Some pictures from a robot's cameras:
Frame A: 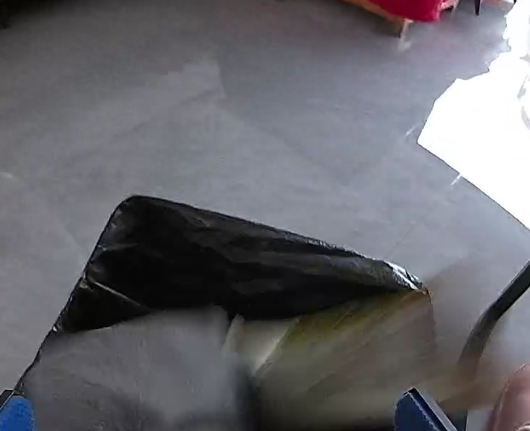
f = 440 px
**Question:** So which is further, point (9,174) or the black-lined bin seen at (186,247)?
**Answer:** Point (9,174)

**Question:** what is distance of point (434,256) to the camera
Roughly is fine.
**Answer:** 73 cm

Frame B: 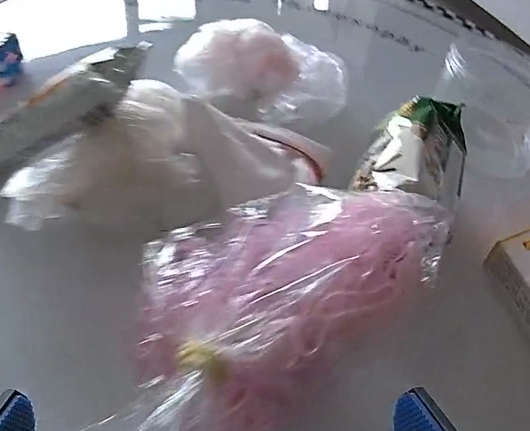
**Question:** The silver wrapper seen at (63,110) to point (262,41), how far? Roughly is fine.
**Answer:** 13 cm

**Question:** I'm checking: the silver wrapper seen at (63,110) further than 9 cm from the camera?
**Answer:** Yes

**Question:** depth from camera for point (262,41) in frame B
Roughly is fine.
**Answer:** 26 cm

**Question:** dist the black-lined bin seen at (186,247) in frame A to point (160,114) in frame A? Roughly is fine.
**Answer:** 56 cm

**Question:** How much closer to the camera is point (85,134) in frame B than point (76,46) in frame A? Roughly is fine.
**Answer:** 89 cm

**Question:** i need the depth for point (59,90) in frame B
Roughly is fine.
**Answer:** 19 cm

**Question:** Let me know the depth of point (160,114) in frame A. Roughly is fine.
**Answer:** 90 cm

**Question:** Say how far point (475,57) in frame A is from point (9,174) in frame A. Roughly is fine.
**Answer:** 150 cm

